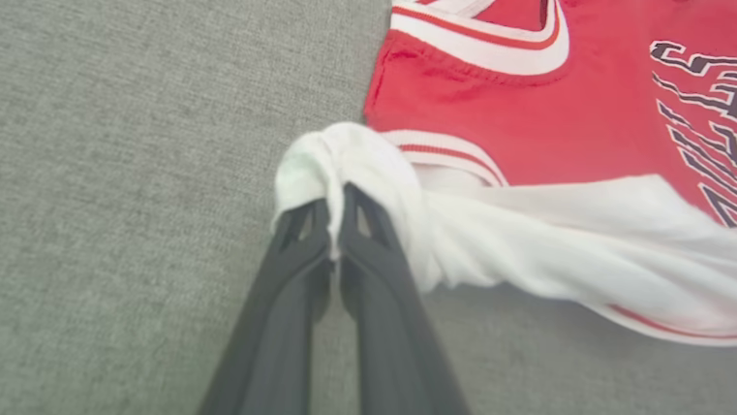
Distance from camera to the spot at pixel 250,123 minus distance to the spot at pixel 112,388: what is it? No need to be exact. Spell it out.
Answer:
four centimetres
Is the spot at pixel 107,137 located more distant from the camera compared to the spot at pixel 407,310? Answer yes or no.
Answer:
yes
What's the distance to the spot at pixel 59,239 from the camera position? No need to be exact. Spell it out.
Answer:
twelve centimetres
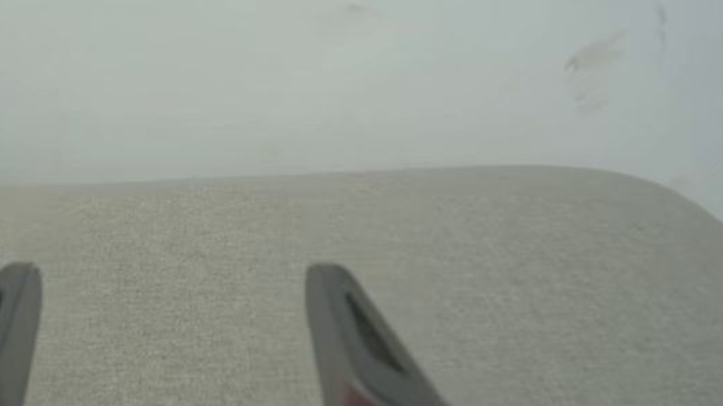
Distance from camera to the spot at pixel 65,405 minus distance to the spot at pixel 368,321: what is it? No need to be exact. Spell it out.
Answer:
seventeen centimetres
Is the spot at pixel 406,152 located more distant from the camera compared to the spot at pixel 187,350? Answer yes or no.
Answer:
yes
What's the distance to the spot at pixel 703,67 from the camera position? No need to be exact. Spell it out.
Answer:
sixty-nine centimetres
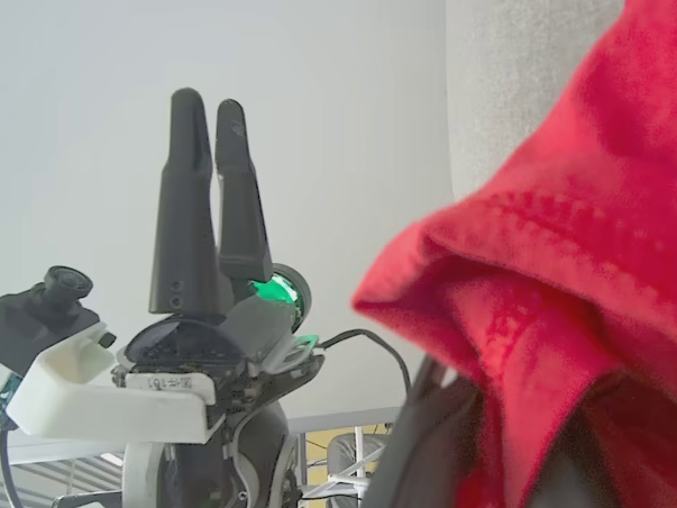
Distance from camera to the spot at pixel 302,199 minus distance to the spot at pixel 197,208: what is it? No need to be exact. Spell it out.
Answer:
forty-five centimetres
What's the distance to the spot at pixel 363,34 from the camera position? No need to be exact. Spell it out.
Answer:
sixty-four centimetres
